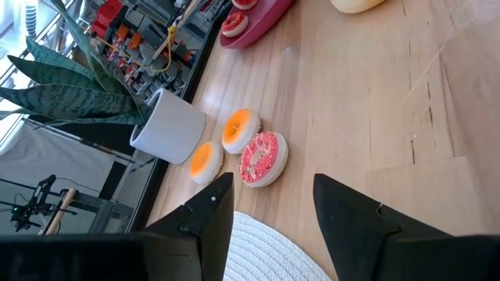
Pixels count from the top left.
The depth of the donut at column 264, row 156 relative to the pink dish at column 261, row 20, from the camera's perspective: closer.
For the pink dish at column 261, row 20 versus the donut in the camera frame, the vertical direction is up.
